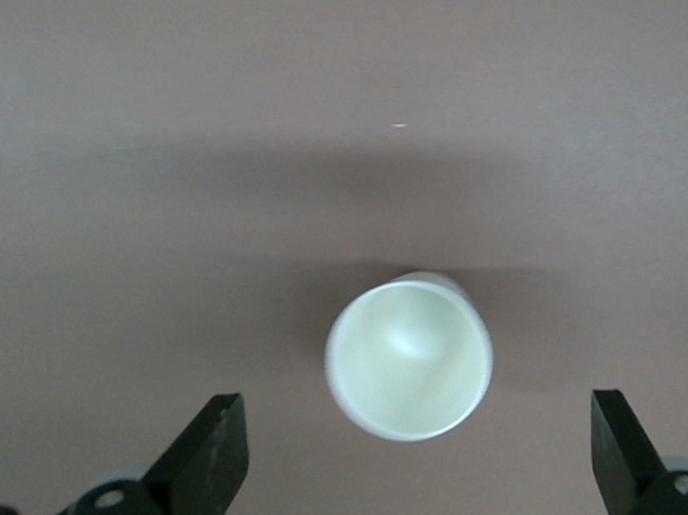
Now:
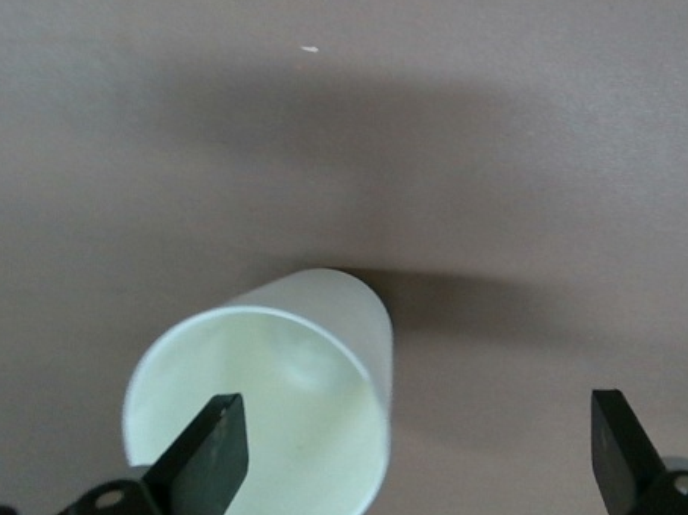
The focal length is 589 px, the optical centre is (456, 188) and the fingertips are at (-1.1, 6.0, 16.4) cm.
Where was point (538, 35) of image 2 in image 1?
[548, 102]
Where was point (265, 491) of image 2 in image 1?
[406, 410]
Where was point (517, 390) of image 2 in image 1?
[553, 345]
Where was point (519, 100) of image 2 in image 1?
[540, 146]
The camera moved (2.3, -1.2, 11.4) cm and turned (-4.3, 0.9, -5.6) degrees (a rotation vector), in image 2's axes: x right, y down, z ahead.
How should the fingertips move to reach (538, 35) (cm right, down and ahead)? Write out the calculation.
Match in image 1: (548, 102)
Lens distortion: small
Without the rotation = (548, 102) rotated by (4.3, -0.9, 5.6) degrees = (550, 66)
Disparity in y = 66 − 35 = 31 px
Pixels from centre = 66 − 188 = -122 px
Depth = (focal length × move down − pixels from centre × move ahead) ÷ disparity = (589 × (-1.2) − (-122) × 11.4) ÷ 31 = (-706.8 − (-1390.8)) ÷ 31 = 684 ÷ 31 = 22.1 cm
Right of the camera = (x − centre x) × depth ÷ focal length = (538 − 456) × 22.1 ÷ 589 = 3.1 cm
Down from the camera = (y − centre y) × depth ÷ focal length = (35 − 188) × 22.1 ÷ 589 = -5.7 cm
Offset = (right, down, depth) − fingertips = (3.1, -5.7, 22.1) − (-1.1, 6.0, 16.4) = (4.2, -11.7, 5.7) cm
If I closed now, would that point be between the fingertips? no
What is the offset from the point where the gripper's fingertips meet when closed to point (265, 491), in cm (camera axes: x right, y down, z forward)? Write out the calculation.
Match in image 1: (406, 410)
Lens distortion: small
Without the rotation = (406, 410) rotated by (4.3, -0.9, 5.6) degrees = (379, 355)
Disparity in y = 355 − 491 = -136 px
Pixels from centre = 355 − 188 = 167 px
Depth = (focal length × move down − pixels from centre × move ahead) ÷ disparity = (589 × (-1.2) − 167 × 11.4) ÷ (-136) = (-706.8 − 1903.8) ÷ (-136) = -2610.6 ÷ (-136) = 19.2 cm
Right of the camera = (x − centre x) × depth ÷ focal length = (265 − 456) × 19.2 ÷ 589 = -6.2 cm
Down from the camera = (y − centre y) × depth ÷ focal length = (491 − 188) × 19.2 ÷ 589 = 9.9 cm
Offset = (right, down, depth) − fingertips = (-6.2, 9.9, 19.2) − (-1.1, 6.0, 16.4) = (-5.1, 3.9, 2.8) cm
If I closed now, would that point be between the fingertips? no
